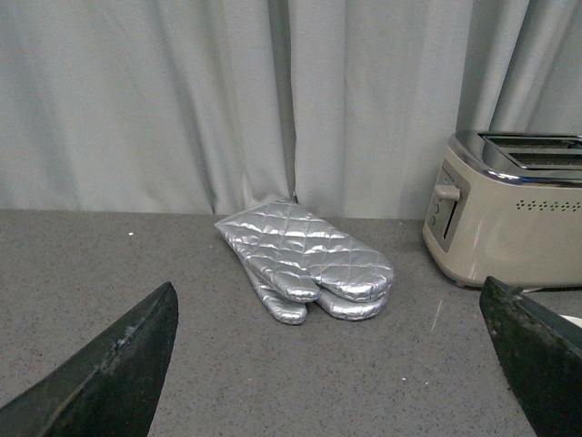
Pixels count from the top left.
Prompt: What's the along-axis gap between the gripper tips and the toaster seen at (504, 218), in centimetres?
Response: Something like 30.8 cm.

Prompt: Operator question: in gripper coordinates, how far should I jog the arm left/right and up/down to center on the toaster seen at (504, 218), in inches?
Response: The gripper should go 10.0 in to the right and 5.9 in down.

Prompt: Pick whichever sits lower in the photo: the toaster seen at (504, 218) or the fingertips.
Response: The fingertips are lower in the photo.

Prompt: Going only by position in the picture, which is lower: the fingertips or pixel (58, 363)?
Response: In the picture, pixel (58, 363) appears lower than the fingertips.

